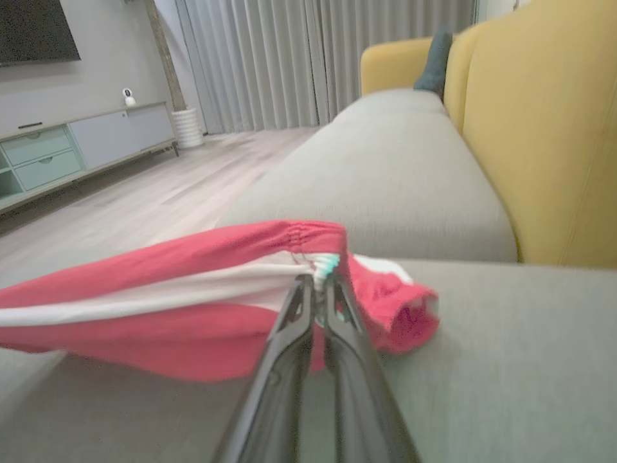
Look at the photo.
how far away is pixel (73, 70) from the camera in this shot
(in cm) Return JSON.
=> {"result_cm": 243.9}
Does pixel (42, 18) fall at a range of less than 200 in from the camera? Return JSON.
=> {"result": true}
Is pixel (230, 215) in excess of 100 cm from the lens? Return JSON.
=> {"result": false}
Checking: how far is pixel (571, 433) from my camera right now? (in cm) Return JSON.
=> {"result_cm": 16.1}
